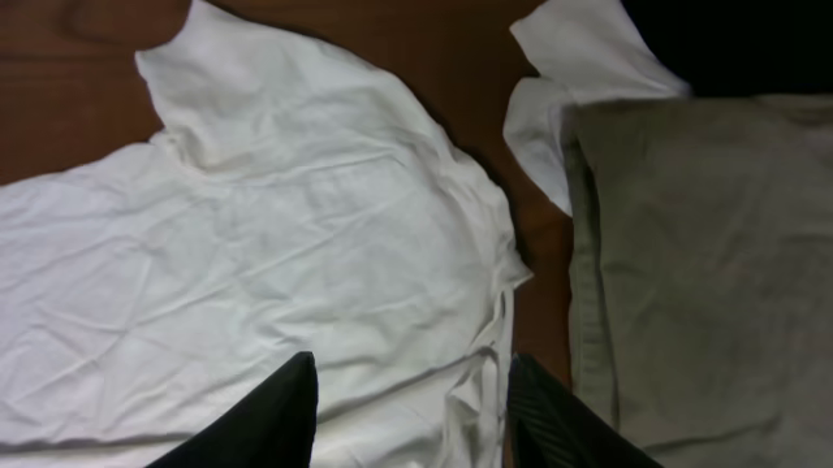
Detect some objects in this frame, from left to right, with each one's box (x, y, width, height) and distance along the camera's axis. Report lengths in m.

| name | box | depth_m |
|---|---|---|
| white cloth | [0, 0, 528, 467] | 0.322 |
| white cloth | [504, 0, 183, 214] | 0.304 |
| olive green cloth | [564, 96, 269, 372] | 0.240 |
| black cloth | [622, 0, 211, 96] | 0.294 |

